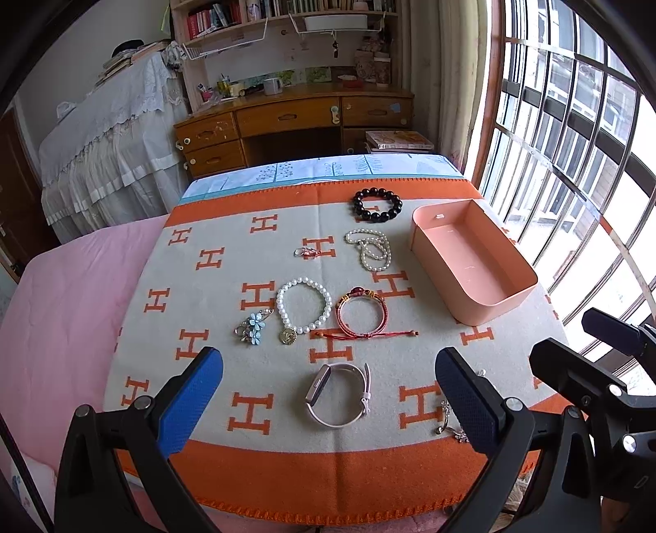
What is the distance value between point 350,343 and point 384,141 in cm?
86.3

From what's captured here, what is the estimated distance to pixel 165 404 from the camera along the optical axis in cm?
6.3

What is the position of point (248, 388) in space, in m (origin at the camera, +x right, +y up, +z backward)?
(-0.084, -0.118, -0.244)

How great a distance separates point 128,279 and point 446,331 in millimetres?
739

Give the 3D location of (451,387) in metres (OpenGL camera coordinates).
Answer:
(0.053, -0.047, -0.091)

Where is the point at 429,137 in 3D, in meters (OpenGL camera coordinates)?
(0.461, 0.627, -0.934)

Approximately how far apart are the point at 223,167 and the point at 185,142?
26.0cm

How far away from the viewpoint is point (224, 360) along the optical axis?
26.5 cm

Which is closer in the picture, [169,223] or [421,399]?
[421,399]

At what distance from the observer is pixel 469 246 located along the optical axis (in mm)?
344

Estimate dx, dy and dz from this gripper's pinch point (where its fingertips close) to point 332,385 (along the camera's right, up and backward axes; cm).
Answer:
(0.6, -7.4, -11.2)

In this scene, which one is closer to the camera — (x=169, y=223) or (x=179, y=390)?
(x=179, y=390)

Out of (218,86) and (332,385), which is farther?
(218,86)

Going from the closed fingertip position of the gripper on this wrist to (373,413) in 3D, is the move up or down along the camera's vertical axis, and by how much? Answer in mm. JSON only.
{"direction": "down", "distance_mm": 98}

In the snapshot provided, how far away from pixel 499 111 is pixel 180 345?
118.6 cm

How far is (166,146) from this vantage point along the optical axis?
1.03 m

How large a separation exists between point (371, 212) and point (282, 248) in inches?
6.28

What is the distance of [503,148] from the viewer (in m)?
0.76

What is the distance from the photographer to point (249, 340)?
0.893 feet

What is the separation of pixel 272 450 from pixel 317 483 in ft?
0.18

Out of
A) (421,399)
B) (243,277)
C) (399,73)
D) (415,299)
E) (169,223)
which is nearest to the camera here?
(421,399)

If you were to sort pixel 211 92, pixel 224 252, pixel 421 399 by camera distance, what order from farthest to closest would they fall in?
pixel 211 92 > pixel 224 252 > pixel 421 399

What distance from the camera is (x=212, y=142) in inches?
41.08

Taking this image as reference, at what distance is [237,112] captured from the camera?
945 millimetres

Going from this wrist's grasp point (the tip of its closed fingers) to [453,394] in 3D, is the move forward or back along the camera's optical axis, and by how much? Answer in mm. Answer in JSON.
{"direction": "back", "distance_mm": 42}

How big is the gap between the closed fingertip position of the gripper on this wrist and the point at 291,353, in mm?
150

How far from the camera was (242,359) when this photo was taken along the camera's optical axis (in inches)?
10.45
